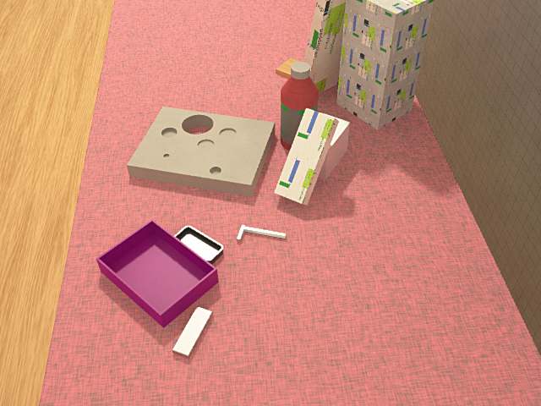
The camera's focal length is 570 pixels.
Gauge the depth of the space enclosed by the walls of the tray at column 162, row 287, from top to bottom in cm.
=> 2.7
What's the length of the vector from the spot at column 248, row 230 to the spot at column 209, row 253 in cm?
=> 6.7
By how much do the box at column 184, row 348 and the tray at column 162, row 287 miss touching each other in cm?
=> 1.2
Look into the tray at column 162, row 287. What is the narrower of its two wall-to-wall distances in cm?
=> 9.2
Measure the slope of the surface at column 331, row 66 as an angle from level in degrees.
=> 79
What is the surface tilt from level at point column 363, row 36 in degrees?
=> 90
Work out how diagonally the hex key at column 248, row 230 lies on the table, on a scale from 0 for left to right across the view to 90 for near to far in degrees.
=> 13
